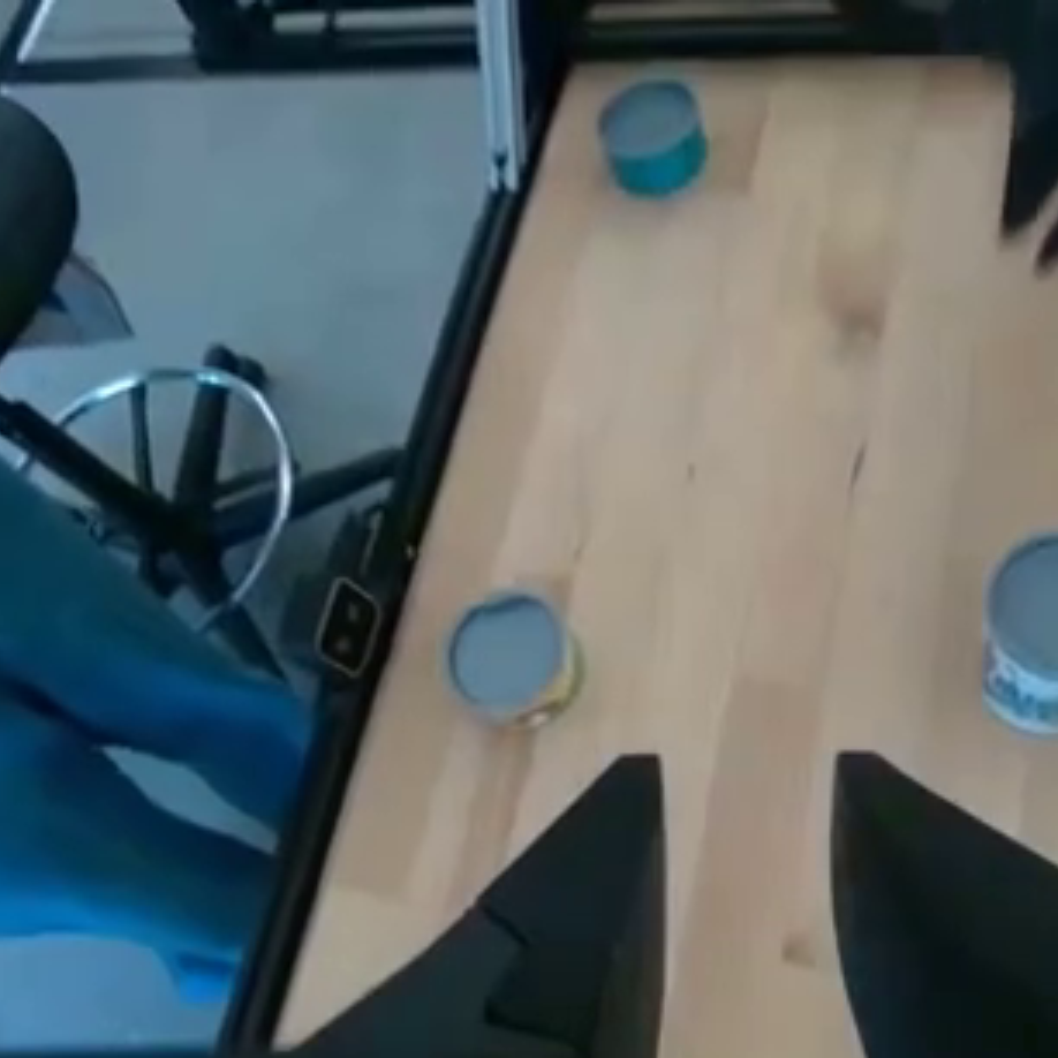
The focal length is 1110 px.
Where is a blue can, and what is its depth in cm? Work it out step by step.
Pixel: (655, 122)
Opposite edges: (636, 84), (672, 192)
Apparent size = √((672 - 636)² + (192 - 84)²) = 114 px
Real size ≈ 7.1 cm
Depth = focal length × real size / apparent size = 1110 × 7.1 / 114 = 69.1 cm
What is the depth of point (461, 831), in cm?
55.9
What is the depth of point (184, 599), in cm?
156.0
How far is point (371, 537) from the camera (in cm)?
61.5
